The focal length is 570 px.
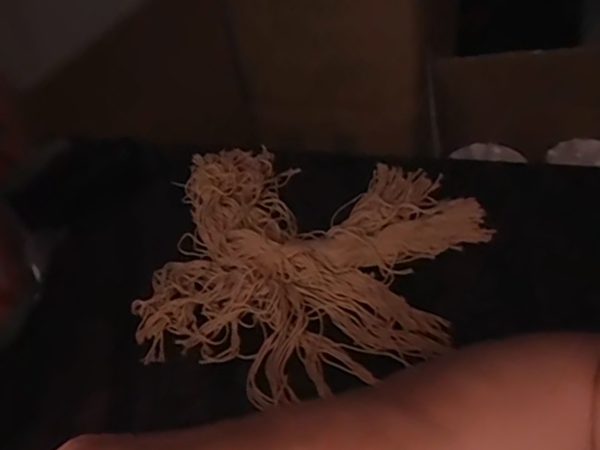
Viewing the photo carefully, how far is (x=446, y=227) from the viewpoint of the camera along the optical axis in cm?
52.5

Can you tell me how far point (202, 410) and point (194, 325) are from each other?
71 millimetres

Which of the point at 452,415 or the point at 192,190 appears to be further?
the point at 192,190

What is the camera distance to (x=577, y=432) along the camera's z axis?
0.954 ft

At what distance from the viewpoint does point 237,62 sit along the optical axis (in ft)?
5.164

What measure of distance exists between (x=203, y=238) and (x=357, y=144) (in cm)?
88.1

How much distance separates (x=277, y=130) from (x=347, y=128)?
0.226 meters

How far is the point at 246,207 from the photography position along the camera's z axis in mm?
573

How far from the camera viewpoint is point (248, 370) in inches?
17.83

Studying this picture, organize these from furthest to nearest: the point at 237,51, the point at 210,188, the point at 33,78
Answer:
1. the point at 237,51
2. the point at 33,78
3. the point at 210,188

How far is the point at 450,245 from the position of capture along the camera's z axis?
1.697 ft

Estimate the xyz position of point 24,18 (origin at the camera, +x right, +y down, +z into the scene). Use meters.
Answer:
(-0.427, -0.320, 0.888)

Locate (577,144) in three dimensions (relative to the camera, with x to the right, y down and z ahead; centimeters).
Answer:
(57.1, -16.5, 118.0)

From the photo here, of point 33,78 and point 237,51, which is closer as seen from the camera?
point 33,78

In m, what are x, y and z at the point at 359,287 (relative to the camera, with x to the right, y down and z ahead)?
(0.051, 0.053, 0.491)

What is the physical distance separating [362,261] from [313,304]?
0.059m

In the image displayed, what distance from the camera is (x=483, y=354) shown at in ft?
1.004

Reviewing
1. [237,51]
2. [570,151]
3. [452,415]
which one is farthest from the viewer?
[237,51]

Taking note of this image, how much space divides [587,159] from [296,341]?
3.254 feet

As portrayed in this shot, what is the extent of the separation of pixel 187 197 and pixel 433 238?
0.260 m

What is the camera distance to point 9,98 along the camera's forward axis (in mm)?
664

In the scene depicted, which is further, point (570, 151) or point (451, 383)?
point (570, 151)

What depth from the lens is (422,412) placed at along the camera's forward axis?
0.868ft
